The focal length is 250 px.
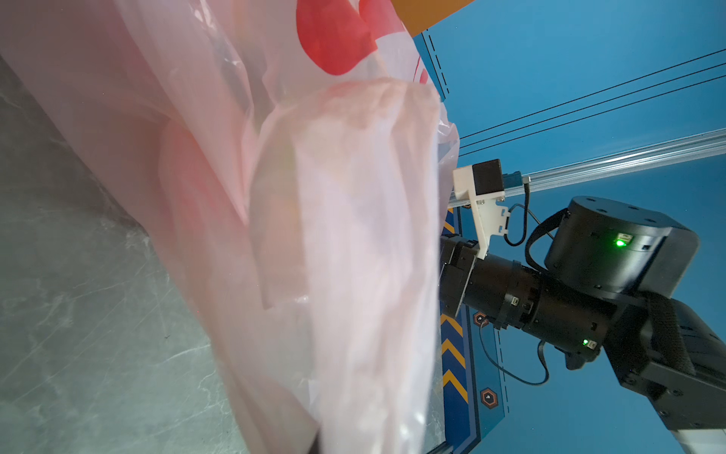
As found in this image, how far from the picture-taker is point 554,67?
0.554 m

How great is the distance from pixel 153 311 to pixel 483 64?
0.696 meters

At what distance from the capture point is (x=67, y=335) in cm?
16.0

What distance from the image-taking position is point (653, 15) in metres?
0.459

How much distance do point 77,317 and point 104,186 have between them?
3.33 inches

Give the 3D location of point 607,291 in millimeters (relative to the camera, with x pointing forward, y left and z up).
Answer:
(192, -191, -49)

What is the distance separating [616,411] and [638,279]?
0.674 metres

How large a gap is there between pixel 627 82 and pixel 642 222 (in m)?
0.632

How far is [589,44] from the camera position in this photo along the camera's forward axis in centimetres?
51.0

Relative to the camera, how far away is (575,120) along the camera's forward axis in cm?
65.9

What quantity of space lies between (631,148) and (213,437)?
108.6 centimetres

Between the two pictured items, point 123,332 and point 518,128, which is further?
point 518,128

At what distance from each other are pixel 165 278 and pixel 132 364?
59mm

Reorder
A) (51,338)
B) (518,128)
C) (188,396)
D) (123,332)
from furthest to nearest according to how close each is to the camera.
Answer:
(518,128) > (188,396) > (123,332) > (51,338)

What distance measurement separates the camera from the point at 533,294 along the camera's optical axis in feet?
0.750

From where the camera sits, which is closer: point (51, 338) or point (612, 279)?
point (51, 338)

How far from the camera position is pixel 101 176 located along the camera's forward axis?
0.183 metres

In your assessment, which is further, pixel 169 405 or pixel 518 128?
pixel 518 128

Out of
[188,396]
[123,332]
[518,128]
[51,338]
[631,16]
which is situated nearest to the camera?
[51,338]

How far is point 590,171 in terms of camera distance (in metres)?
0.766

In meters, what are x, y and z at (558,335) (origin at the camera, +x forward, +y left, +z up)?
(0.218, -0.175, -0.090)

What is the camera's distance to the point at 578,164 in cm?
77.9

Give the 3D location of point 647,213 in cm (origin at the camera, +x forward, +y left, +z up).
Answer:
(19.1, -22.0, 0.6)
